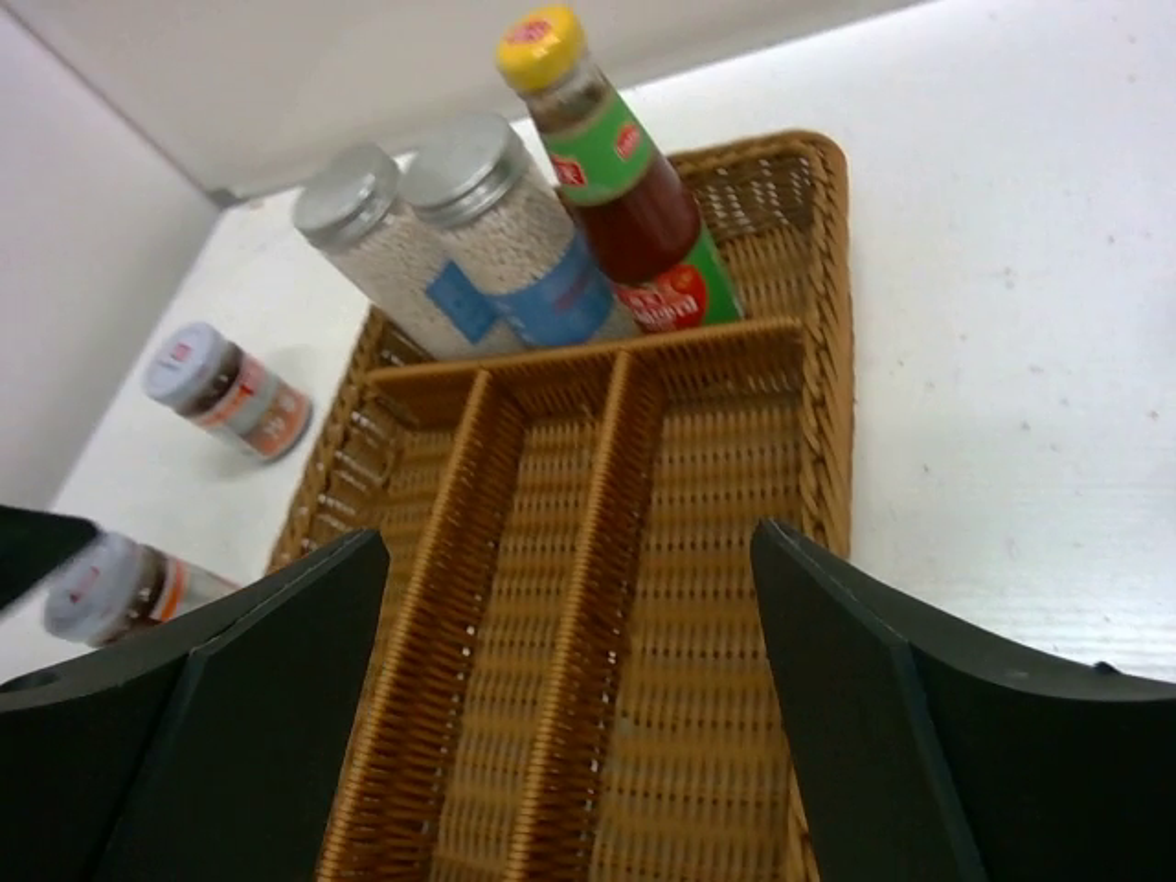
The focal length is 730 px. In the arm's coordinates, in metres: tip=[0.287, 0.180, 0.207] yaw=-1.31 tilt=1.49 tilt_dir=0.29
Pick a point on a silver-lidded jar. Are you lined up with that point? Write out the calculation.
Silver-lidded jar: at (474, 184)
Going straight down, the gripper lands at: (785, 735)
Gap right in the picture ≈ -0.059 m
Gap up in the picture ≈ 0.195 m
Picture right, in the arm's axes = (cos(yaw), sin(yaw)) = (cos(-1.31), sin(-1.31)) = (0.258, -0.966)
Picture up, in the arm's axes = (-sin(yaw), cos(yaw)) = (0.966, 0.258)
Move = gap right × picture right + gap up × picture up = -0.059 × (0.258, -0.966) + 0.195 × (0.966, 0.258) = (0.173, 0.107) m
New position = tip + move = (0.287, 0.180) + (0.173, 0.107) = (0.460, 0.287) m
Length of the move = √(0.173² + 0.107²) = 0.203 m
Lined up (within 0.02 m)? 0.203 ≥ 0.02, so no
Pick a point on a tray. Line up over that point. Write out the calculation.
Tray: at (570, 717)
Going straight down, the gripper lands at: (785, 735)
Gap right in the picture ≈ -0.074 m
Gap up in the picture ≈ 0.007 m
Picture right, in the arm's axes = (cos(yaw), sin(yaw)) = (cos(-1.31), sin(-1.31)) = (0.258, -0.966)
Picture up, in the arm's axes = (-sin(yaw), cos(yaw)) = (0.966, 0.258)
Move = gap right × picture right + gap up × picture up = -0.074 × (0.258, -0.966) + 0.007 × (0.966, 0.258) = (-0.012, 0.073) m
New position = tip + move = (0.287, 0.180) + (-0.012, 0.073) = (0.275, 0.253) m
Length of the move = √((-0.012)² + 0.073²) = 0.074 m
Lined up to begin with (within 0.02 m)? 0.074 ≥ 0.02, so no
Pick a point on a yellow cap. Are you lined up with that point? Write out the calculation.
Yellow cap: at (541, 46)
Going straight down, the gripper lands at: (785, 735)
Gap right in the picture ≈ -0.004 m
Gap up in the picture ≈ 0.186 m
Picture right, in the arm's axes = (cos(yaw), sin(yaw)) = (cos(-1.31), sin(-1.31)) = (0.258, -0.966)
Picture up, in the arm's axes = (-sin(yaw), cos(yaw)) = (0.966, 0.258)
Move = gap right × picture right + gap up × picture up = -0.004 × (0.258, -0.966) + 0.186 × (0.966, 0.258) = (0.179, 0.052) m
New position = tip + move = (0.287, 0.180) + (0.179, 0.052) = (0.466, 0.232) m
Length of the move = √(0.179² + 0.052²) = 0.186 m
Lined up (within 0.02 m)? 0.186 ≥ 0.02, so no
